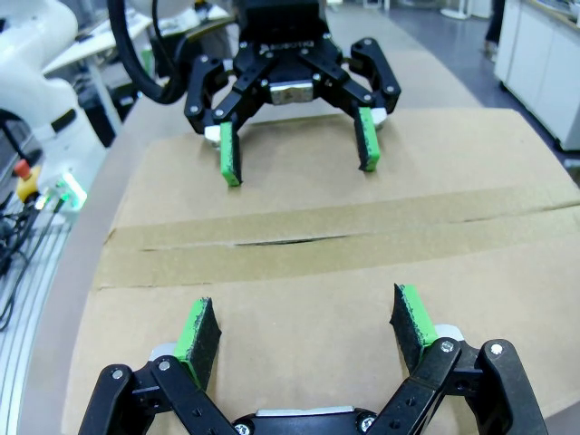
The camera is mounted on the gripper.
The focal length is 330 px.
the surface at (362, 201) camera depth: 20.0 cm
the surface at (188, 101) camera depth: 21.2 cm
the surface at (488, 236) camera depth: 17.2 cm
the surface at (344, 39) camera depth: 280.0 cm
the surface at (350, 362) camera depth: 13.1 cm
